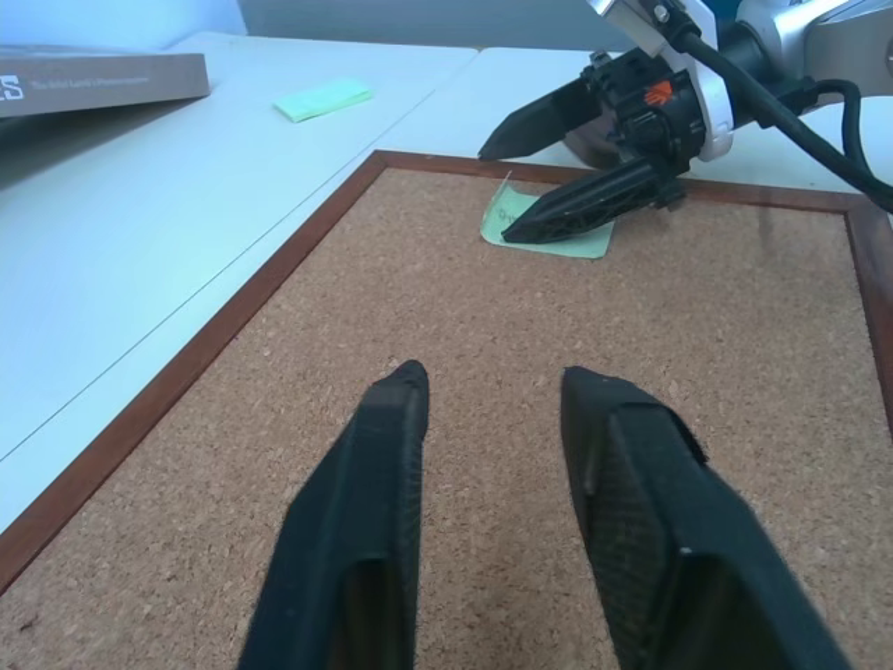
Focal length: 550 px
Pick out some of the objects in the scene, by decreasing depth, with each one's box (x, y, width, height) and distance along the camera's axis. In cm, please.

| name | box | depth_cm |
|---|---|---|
| green sticky note | [275, 78, 98, 45] | 49.0 |
| gray box | [0, 46, 209, 73] | 39.9 |
| green sticky note | [481, 177, 133, 83] | 30.7 |
| brown cork board | [0, 154, 893, 516] | 22.7 |

